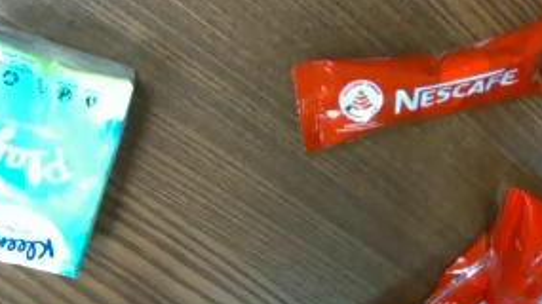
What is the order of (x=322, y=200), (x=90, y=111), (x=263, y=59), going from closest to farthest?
(x=90, y=111) < (x=263, y=59) < (x=322, y=200)

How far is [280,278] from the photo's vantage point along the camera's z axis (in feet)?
0.825

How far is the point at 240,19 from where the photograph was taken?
0.215m

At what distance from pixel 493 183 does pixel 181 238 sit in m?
0.128

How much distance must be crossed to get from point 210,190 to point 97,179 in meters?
0.050

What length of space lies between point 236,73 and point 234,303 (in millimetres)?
95

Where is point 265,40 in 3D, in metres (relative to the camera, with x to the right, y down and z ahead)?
(-0.002, -0.039, 0.219)

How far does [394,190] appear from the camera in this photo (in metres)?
0.247

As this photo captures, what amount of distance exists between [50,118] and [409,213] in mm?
144

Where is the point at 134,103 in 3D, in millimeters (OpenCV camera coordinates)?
(-49, -17, 218)

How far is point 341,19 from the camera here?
221 mm

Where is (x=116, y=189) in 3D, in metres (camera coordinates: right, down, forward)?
(-0.057, 0.014, 0.227)

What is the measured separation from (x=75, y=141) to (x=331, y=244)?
112mm

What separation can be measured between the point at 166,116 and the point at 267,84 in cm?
3.8

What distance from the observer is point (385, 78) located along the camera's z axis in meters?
0.212

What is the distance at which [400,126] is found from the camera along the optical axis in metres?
0.238

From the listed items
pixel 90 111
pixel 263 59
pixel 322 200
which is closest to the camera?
pixel 90 111

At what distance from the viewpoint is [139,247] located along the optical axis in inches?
9.32

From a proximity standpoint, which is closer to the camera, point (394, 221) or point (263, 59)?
point (263, 59)

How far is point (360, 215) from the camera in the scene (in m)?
0.248

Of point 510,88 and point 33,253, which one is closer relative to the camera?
point 33,253

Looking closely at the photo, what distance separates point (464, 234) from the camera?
259 millimetres

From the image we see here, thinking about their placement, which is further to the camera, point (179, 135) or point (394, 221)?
point (394, 221)
